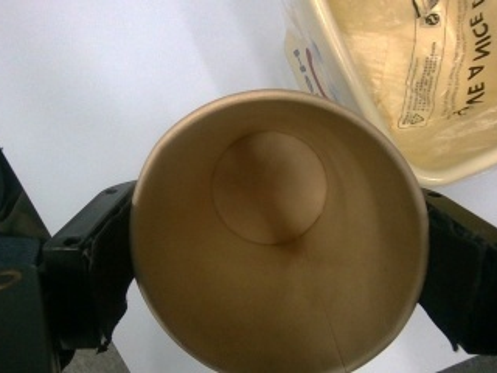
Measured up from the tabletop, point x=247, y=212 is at 17 cm.
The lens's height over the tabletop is 33 cm.
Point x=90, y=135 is 0 cm above the tabletop.
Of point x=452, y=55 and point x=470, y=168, point x=452, y=55 is lower.
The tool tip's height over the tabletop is 22 cm.
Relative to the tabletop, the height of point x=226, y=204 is 17 cm.
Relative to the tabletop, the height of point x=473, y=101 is 3 cm.
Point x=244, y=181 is 17 cm above the tabletop.
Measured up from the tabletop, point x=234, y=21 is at 0 cm.
